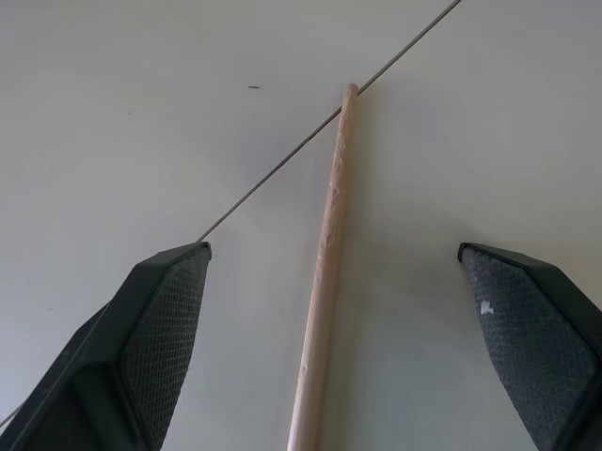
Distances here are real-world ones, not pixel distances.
The point at [272, 87] and the point at [427, 200] are 7 cm apart.
From the camera's viewpoint, the farther of the point at [427, 200] and the point at [517, 289] is the point at [427, 200].
The straight-line distance between the point at [121, 396] and the point at [436, 29] is 14 cm.
The distance from the point at [396, 147] to the point at [548, 425] is 8 cm.
From the camera, the point at [436, 29] is more distant than the point at [121, 396] by 7 cm.
The distance between the lens and the point at [548, 425] is 7 cm.
Along the camera's viewing axis, the point at [272, 87] is 13 cm out.
